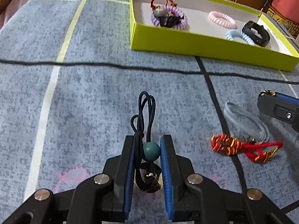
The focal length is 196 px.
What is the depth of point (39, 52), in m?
0.186
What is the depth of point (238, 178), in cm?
13.3
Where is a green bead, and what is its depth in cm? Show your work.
Location: (151, 149)
Edge pixels: (151, 141), (152, 161)
Apparent span = √((152 - 151)² + (161 - 141)²) = 20 px
Actual span ≈ 1.2 cm
Depth = focal length · actual span / apparent span = 196 · 1.2 / 20 = 11.8 cm
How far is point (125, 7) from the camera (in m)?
0.288
